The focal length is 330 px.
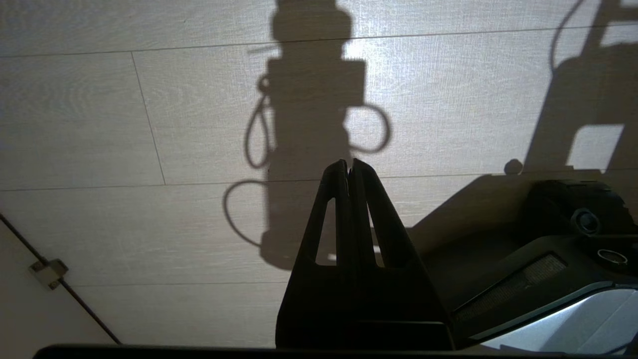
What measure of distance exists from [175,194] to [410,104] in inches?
14.92

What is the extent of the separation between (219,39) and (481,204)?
446 millimetres

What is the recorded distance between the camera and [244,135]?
0.471 metres

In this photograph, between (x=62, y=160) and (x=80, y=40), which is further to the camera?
(x=62, y=160)

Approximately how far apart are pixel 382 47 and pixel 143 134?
1.174ft

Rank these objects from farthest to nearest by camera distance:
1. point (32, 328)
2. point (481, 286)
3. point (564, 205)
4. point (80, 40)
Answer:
point (32, 328)
point (80, 40)
point (564, 205)
point (481, 286)

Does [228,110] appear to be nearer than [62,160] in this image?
Yes

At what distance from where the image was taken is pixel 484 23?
40.5cm

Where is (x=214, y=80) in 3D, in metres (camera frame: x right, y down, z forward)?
(-0.143, -0.139, 0.442)

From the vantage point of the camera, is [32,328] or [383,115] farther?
[32,328]

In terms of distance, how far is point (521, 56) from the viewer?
0.419 meters

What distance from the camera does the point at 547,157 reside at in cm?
47.1

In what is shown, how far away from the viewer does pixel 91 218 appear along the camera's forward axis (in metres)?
0.539

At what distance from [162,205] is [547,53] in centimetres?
59.1

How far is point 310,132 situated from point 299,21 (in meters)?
0.144

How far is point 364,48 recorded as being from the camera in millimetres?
421

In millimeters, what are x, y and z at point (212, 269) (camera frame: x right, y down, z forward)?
(-189, 153, 572)

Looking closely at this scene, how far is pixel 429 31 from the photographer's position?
411 millimetres

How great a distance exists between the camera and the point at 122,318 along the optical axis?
0.638 metres

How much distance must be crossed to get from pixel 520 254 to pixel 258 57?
1.268 ft

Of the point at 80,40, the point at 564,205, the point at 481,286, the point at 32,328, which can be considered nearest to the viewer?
the point at 481,286

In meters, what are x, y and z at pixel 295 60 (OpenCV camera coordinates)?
(-0.032, -0.160, 0.430)

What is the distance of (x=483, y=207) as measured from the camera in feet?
1.658
